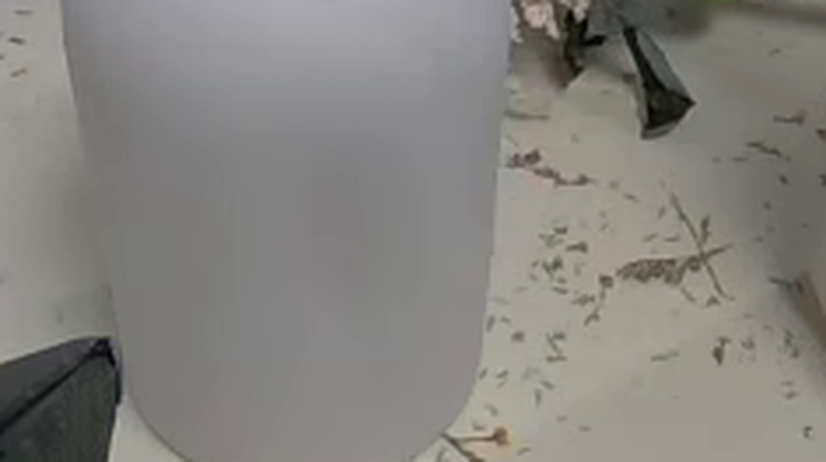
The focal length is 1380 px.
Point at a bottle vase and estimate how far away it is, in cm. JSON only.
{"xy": [285, 71], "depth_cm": 20.5}
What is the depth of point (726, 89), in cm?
36.4
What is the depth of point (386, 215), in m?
0.227
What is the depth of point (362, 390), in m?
0.255
